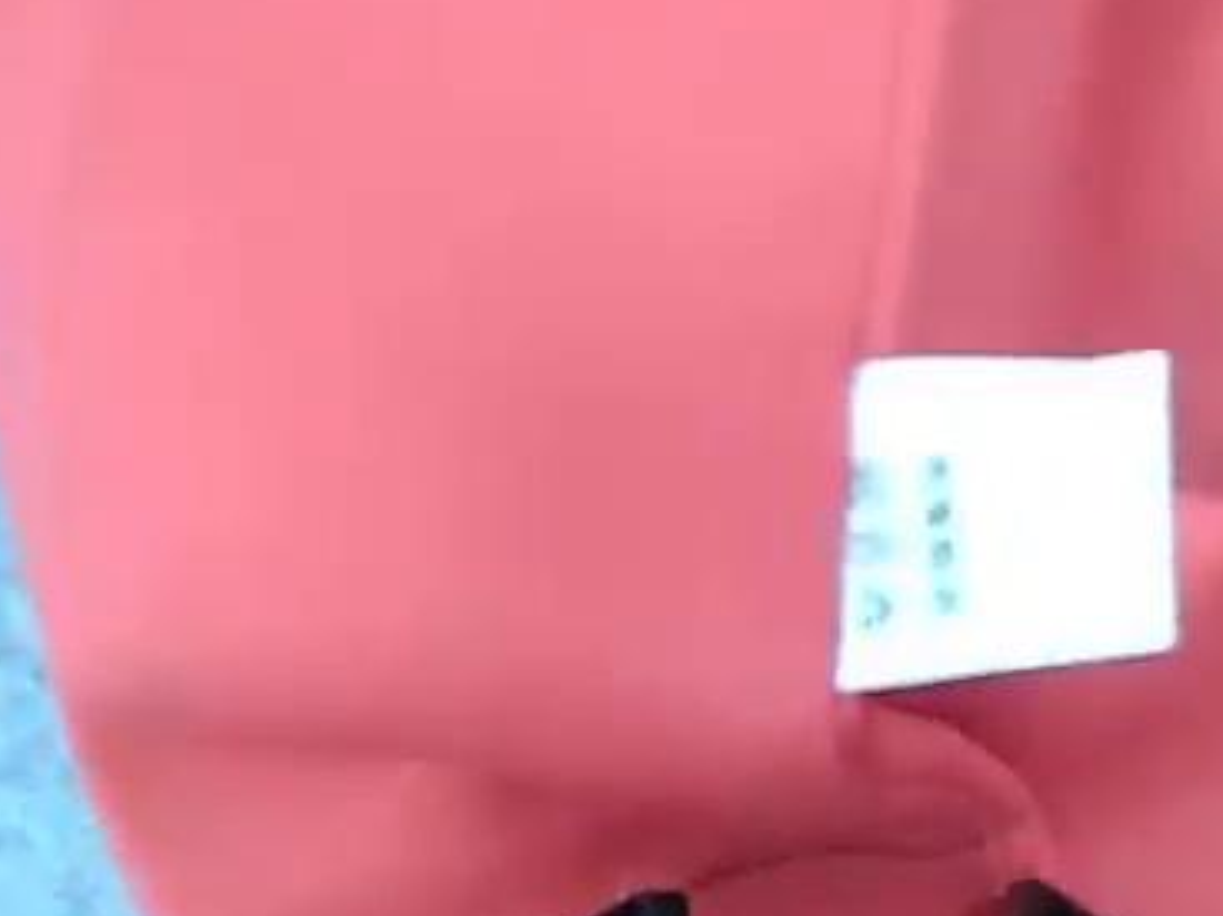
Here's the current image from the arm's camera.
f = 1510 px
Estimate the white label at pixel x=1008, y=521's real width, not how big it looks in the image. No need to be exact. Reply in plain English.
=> A grasp on the white label at pixel x=1008, y=521 requires a jaw opening of about 1 in.
